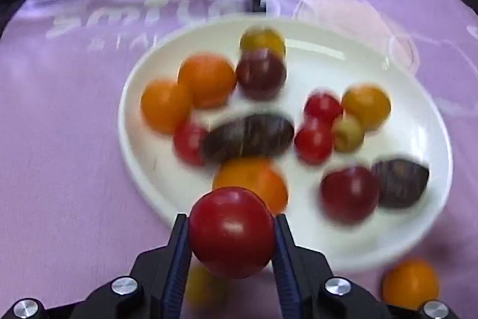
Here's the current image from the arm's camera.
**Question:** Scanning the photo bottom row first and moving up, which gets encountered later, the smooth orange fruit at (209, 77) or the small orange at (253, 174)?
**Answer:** The smooth orange fruit

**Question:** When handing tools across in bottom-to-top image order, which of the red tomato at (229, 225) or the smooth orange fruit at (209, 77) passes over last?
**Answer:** The smooth orange fruit

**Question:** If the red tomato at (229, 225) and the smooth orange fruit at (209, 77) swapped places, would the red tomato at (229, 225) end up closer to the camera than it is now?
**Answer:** No

